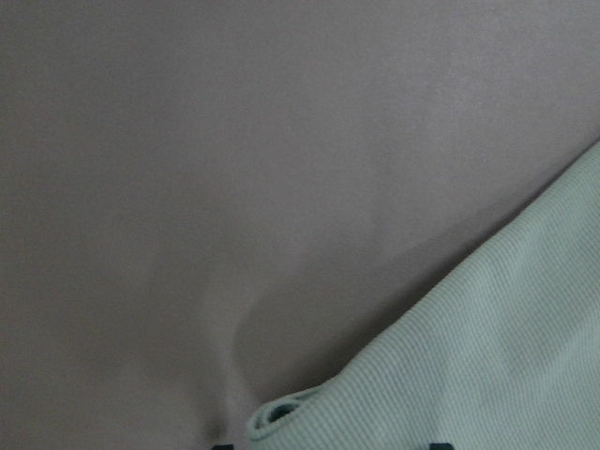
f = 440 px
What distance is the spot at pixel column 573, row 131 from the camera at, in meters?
Depth: 0.193 meters.
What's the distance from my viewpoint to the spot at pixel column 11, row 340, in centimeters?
Roughly 15.2 centimeters.
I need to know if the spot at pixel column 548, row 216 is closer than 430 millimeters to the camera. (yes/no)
yes
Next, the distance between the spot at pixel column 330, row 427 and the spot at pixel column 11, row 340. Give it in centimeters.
Roughly 11.5 centimeters.
